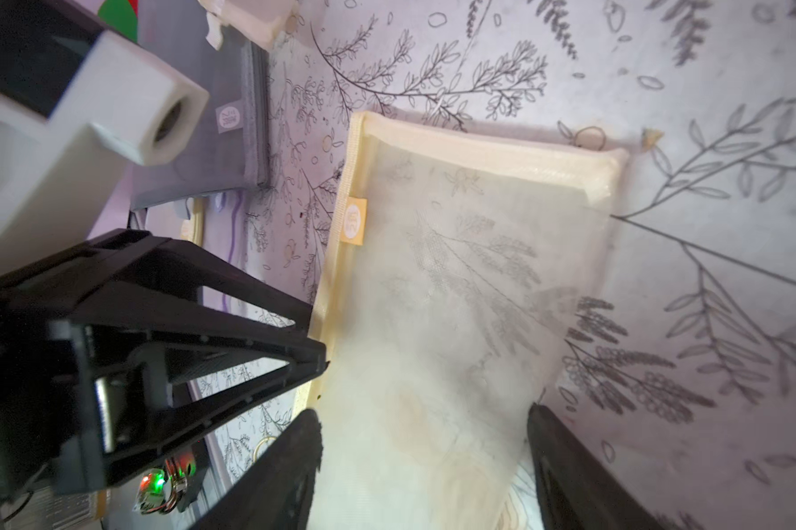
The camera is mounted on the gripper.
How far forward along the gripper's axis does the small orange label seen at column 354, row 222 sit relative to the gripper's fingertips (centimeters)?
roughly 7.8 cm
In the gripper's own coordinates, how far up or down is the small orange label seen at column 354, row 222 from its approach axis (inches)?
1.4 in up
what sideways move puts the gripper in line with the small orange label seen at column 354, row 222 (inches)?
1.4 in to the left
